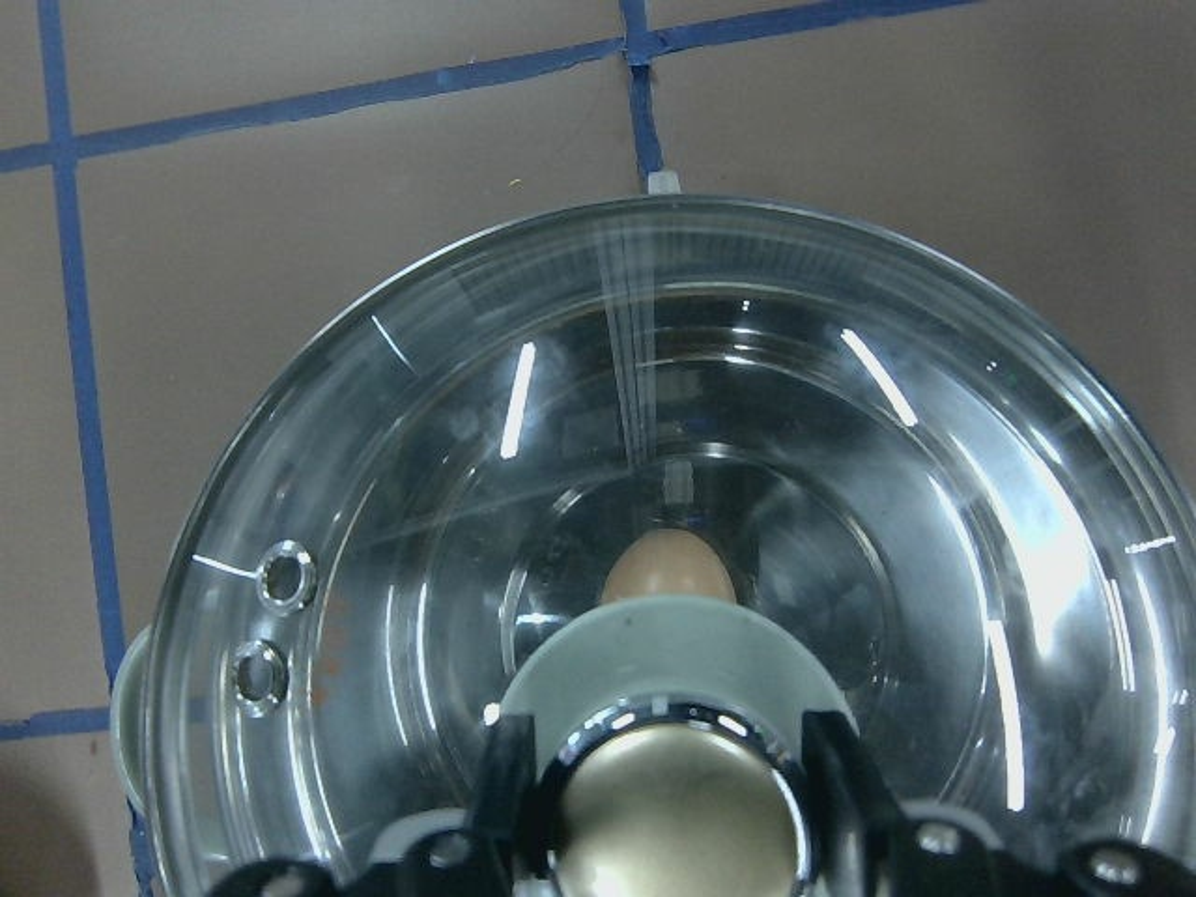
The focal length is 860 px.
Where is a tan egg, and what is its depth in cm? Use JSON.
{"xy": [666, 561], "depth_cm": 25.6}
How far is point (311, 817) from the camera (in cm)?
21.6
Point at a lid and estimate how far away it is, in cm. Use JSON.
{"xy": [583, 428], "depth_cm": 25.6}
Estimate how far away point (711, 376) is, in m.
0.243
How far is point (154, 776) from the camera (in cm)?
19.2
